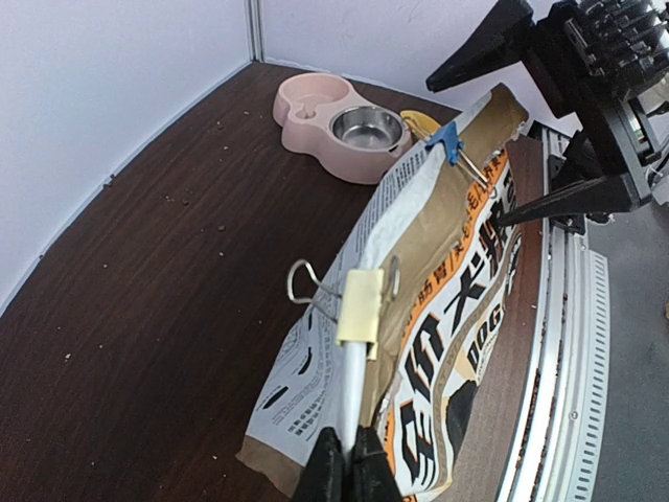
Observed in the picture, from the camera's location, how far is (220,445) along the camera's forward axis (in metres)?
0.313

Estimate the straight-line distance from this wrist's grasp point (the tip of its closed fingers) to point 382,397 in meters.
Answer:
0.024

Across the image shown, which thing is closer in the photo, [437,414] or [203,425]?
[437,414]

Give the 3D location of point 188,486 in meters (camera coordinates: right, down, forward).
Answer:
(-0.157, 0.228, 0.284)

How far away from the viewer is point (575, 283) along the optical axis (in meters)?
0.439

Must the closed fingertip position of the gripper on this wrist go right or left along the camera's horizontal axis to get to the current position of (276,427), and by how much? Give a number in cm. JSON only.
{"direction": "left", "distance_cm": 3.0}

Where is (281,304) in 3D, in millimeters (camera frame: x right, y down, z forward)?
(-73, 50, 408)

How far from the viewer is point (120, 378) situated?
34.0 centimetres

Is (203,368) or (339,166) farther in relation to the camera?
(339,166)

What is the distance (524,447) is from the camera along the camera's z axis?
1.048 feet

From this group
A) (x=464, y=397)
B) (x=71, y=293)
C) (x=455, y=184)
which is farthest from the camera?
(x=71, y=293)

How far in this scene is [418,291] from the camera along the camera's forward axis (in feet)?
0.457

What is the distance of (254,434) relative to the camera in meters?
0.145

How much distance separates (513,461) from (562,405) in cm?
9.6

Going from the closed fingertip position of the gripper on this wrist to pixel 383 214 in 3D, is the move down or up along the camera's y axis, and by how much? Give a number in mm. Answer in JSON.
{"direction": "up", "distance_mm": 70}

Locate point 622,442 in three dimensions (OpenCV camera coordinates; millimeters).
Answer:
(354, 229, 309)

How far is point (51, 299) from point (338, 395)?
1.685ft

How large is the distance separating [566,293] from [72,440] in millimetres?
667

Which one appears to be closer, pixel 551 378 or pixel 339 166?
pixel 551 378

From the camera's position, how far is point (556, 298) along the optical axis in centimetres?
42.7

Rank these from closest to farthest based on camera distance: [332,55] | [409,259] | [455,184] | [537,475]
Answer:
[409,259]
[455,184]
[537,475]
[332,55]

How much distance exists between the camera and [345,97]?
57.5 cm

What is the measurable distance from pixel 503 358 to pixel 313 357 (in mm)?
290

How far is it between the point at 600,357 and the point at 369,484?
469mm

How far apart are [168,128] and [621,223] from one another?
2.925ft

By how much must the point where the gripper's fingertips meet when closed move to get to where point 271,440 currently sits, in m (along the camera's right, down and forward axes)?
(-0.031, 0.022, 0.040)

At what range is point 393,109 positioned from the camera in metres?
0.651
